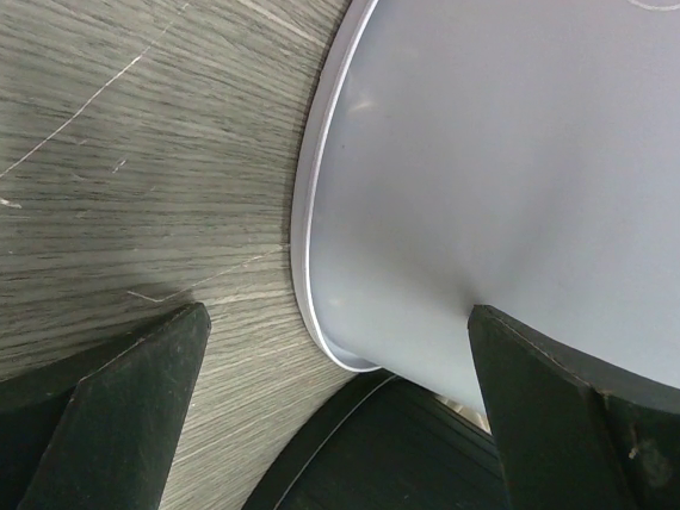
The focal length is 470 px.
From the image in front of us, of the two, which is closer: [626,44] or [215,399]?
[626,44]

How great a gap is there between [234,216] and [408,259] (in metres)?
0.062

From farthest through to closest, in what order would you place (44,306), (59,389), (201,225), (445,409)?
(445,409), (201,225), (44,306), (59,389)

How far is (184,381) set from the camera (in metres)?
0.134

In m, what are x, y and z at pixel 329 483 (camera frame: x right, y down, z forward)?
(-0.005, 0.114, 0.232)

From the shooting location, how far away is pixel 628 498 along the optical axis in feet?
0.223

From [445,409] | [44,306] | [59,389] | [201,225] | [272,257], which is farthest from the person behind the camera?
[445,409]

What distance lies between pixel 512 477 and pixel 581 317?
5.3 cm

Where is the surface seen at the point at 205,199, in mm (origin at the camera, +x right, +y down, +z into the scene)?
(-39, -16, 138)

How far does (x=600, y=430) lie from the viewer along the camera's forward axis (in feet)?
0.244

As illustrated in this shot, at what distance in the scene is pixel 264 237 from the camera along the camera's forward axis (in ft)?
0.544

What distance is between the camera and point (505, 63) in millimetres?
139

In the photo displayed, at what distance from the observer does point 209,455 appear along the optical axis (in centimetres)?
18.8

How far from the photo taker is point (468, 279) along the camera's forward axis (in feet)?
0.516

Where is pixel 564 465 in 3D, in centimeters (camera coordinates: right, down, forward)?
(4.2, 3.9, 8.6)

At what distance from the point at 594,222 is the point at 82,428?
13.4 centimetres

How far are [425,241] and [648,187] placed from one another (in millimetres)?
67

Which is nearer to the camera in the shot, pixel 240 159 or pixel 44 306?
pixel 44 306

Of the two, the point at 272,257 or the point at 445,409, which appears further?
the point at 445,409

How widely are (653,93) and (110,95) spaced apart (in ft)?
0.445

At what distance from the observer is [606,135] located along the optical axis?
0.128m

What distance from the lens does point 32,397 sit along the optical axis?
0.243 ft

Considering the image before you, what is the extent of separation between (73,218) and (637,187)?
143 millimetres
